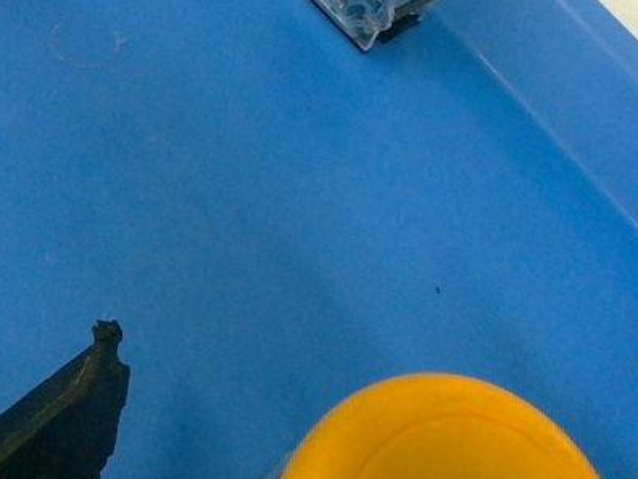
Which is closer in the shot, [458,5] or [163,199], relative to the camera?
[163,199]

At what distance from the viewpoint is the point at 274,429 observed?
0.134 m

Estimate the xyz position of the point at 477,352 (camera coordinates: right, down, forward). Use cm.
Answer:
(3.9, 2.8, 15.8)

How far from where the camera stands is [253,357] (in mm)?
140

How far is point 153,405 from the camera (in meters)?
0.129

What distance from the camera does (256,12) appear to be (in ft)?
0.609

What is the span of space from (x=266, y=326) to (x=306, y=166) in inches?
1.78

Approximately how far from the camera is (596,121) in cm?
18.9

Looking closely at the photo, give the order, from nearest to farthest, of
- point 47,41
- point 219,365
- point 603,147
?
point 219,365 → point 47,41 → point 603,147

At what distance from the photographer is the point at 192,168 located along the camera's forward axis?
156 mm

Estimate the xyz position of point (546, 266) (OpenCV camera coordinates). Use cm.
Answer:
(6.3, 0.8, 17.7)

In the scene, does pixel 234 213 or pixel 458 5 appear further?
pixel 458 5

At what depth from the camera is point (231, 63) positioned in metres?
0.174

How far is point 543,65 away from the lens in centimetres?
19.3

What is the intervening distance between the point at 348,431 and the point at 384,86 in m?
0.141

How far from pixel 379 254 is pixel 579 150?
79mm

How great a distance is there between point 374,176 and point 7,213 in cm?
8.9

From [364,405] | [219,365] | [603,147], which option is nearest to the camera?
[364,405]

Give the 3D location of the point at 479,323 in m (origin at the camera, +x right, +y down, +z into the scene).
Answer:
(0.040, 0.021, 0.162)

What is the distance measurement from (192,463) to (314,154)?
8.2 cm

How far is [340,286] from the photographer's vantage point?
15.4cm

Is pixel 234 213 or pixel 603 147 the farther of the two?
pixel 603 147

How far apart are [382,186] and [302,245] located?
3.1 centimetres
